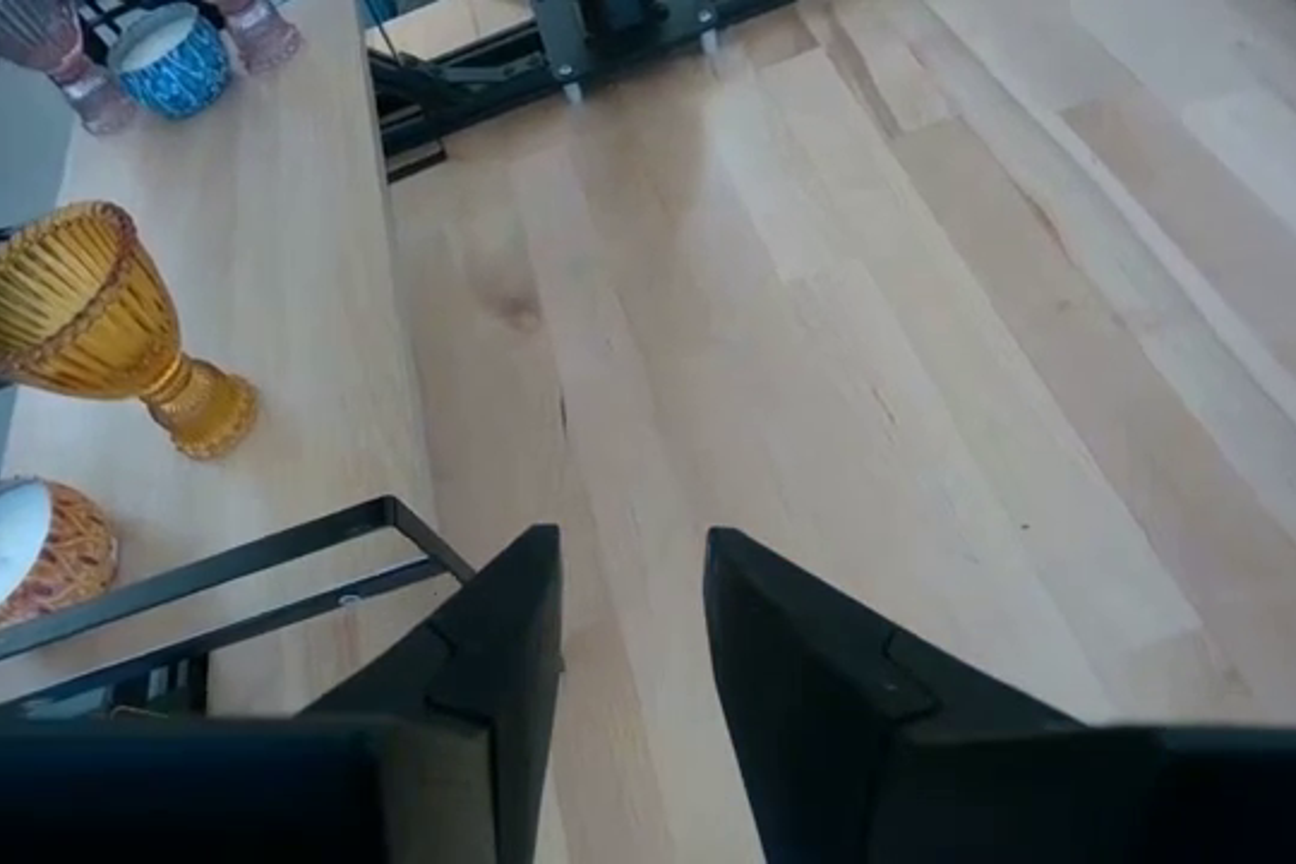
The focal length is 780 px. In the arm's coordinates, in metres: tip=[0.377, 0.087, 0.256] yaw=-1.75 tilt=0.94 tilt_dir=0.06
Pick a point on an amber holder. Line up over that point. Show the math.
Amber holder: at (61, 322)
Where the gripper would land: (781, 786)
Offset right in the picture ≈ -0.209 m
Offset up in the picture ≈ 0.127 m
Picture right, in the arm's axes = (cos(yaw), sin(yaw)) = (cos(-1.75), sin(-1.75)) = (-0.178, -0.984)
Picture up, in the arm's axes = (-sin(yaw), cos(yaw)) = (0.984, -0.178)
Move = offset right · picture right + offset up · picture up = -0.209 · (-0.178, -0.984) + 0.127 · (0.984, -0.178) = (0.162, 0.183) m
New position = tip + move = (0.377, 0.087) + (0.162, 0.183) = (0.539, 0.270) m
Length of the move = √(0.162² + 0.183²) = 0.244 m
Lined up already (within 0.02 m)? 0.244 ≥ 0.02, so no
